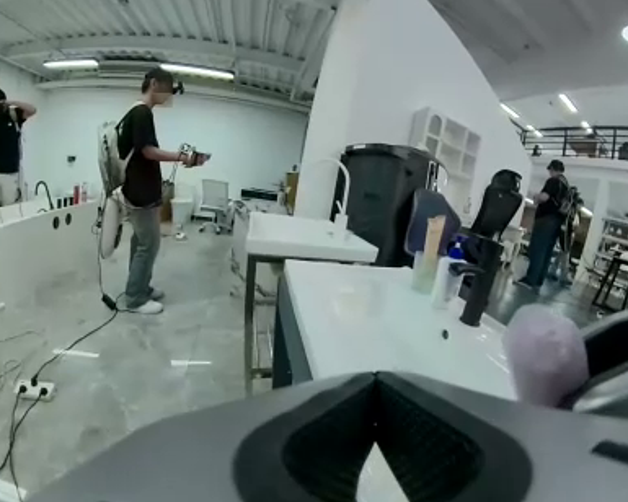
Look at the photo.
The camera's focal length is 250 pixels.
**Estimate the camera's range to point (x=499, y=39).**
152.7 in

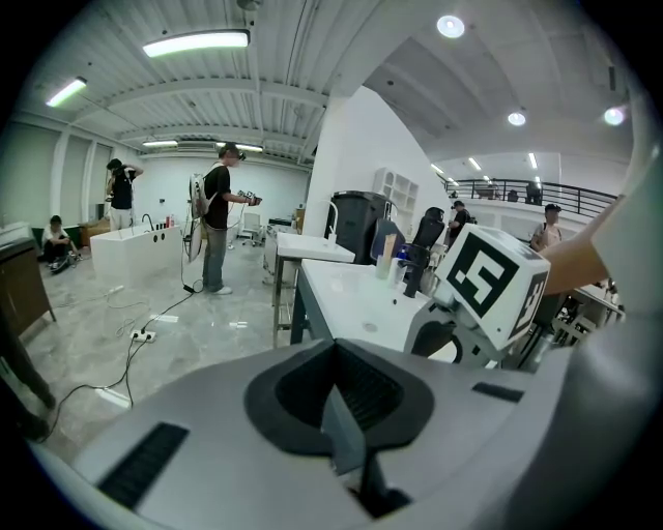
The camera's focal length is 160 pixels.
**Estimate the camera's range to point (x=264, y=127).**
102.6 in

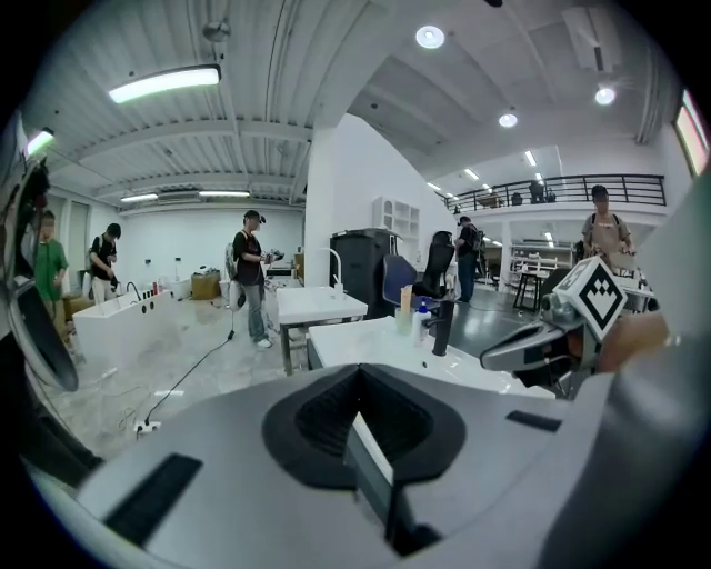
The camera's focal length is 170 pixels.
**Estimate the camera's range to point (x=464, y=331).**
66.2 in

